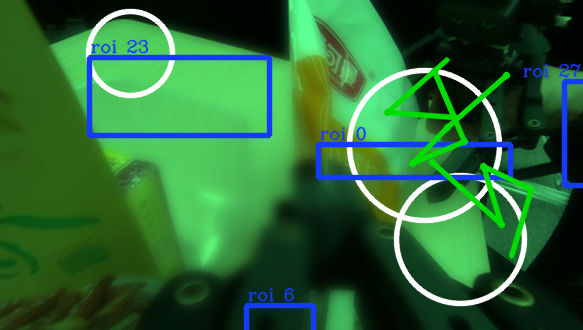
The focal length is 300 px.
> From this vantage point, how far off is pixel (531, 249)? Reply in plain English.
Around 1.043 m.
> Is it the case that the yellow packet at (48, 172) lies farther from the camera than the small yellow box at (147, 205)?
nope
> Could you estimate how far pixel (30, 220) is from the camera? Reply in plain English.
About 0.091 m.
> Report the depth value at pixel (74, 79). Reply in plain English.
Estimated at 0.373 m.
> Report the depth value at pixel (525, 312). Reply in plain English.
Its depth is about 0.051 m.
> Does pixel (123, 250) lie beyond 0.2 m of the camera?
nope
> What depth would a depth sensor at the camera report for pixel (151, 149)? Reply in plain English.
Depth: 0.259 m.
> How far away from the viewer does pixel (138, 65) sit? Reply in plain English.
Estimated at 0.412 m.
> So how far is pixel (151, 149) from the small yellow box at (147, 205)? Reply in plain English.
My estimate is 0.149 m.
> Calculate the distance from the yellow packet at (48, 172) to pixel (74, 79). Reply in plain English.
About 0.372 m apart.
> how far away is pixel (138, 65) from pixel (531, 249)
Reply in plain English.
Around 1.307 m, point to point.
